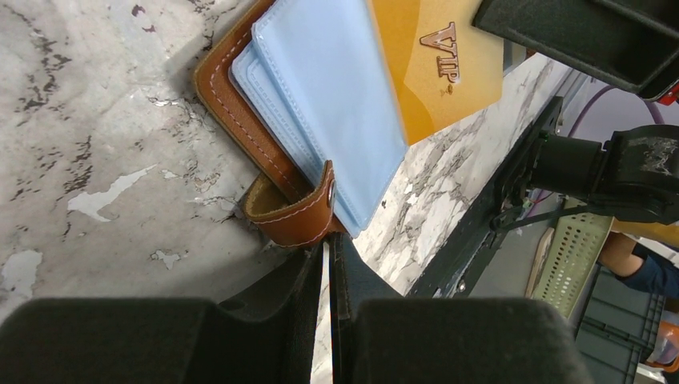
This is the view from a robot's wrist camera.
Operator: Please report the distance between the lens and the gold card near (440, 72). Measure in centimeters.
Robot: Around 15.1 cm.
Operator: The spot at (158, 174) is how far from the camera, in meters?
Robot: Around 0.093 m.
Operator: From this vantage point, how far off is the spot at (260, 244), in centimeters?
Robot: Looks like 12.7 cm.
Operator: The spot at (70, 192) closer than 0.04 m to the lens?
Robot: no
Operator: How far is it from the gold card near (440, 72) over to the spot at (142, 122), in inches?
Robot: About 4.7 in.
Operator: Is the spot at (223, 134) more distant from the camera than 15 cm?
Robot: no
